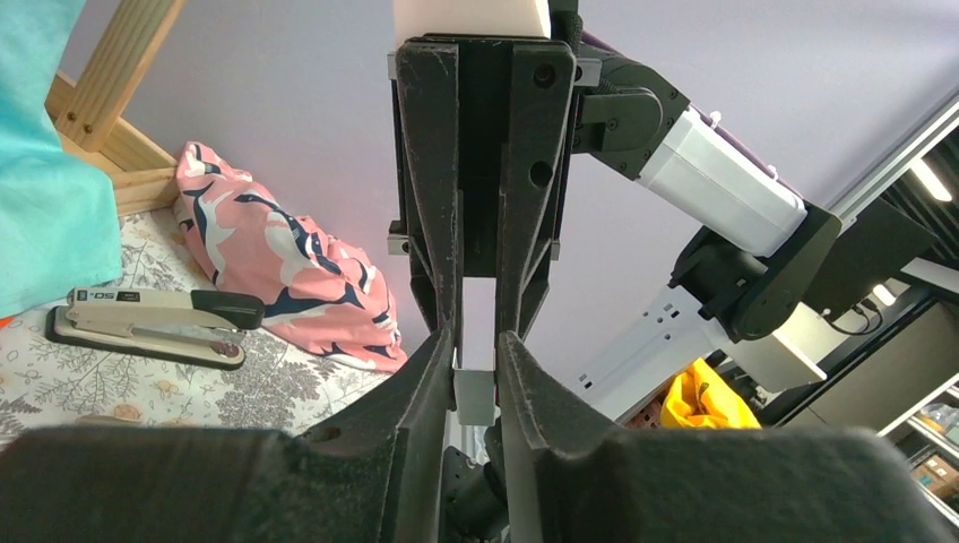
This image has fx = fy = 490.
Q1. How broad is the stapler? Reply in plain English.
A1. My estimate is 5.9 centimetres.

Q2. Need depth of the stapler from the camera. Reply in plain English.
A2. The camera is 43.4 centimetres from the stapler.

